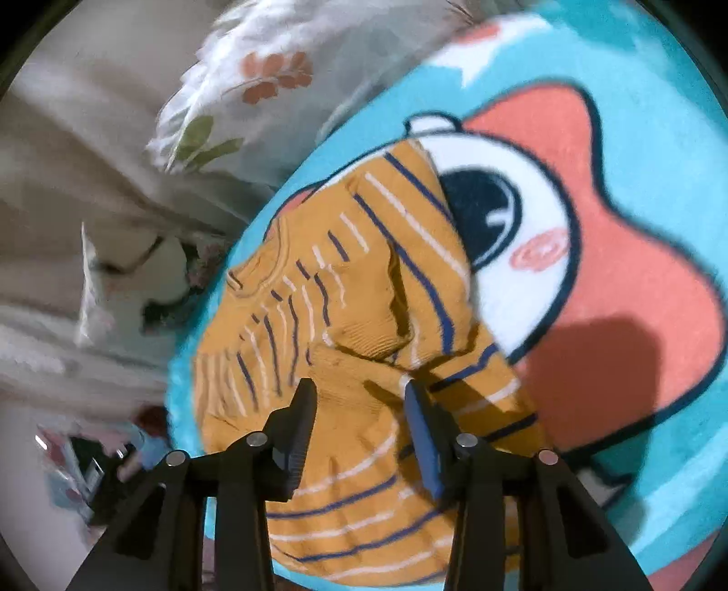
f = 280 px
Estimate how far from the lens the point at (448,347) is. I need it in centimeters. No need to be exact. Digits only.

14

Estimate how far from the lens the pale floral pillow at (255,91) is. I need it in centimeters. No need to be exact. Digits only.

21

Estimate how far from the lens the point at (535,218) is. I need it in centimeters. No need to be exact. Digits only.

13

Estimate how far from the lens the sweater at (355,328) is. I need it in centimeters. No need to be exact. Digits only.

17

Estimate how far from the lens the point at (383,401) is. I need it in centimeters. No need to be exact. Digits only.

17

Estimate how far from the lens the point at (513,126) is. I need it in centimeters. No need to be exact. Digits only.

15

